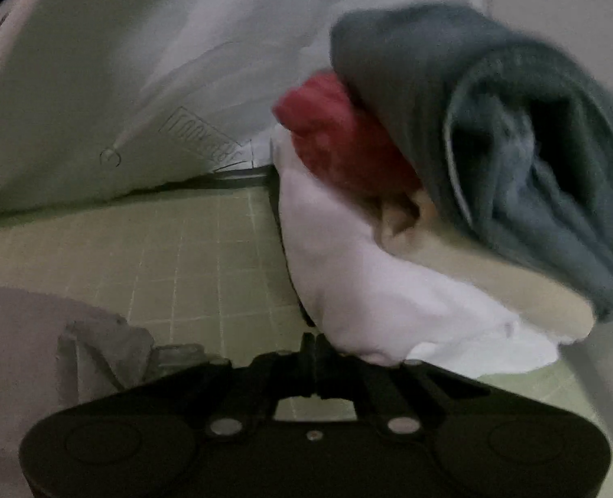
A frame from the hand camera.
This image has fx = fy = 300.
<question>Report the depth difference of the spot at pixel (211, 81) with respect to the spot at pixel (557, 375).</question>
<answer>12.0 cm.</answer>
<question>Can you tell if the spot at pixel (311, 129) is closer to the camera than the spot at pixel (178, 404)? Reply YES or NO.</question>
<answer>NO.</answer>
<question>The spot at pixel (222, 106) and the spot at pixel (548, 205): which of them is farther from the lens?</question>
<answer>The spot at pixel (222, 106).</answer>
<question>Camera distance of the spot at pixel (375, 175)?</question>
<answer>10.4 cm.</answer>
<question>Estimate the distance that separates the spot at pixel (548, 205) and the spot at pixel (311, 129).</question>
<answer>8.7 cm.</answer>
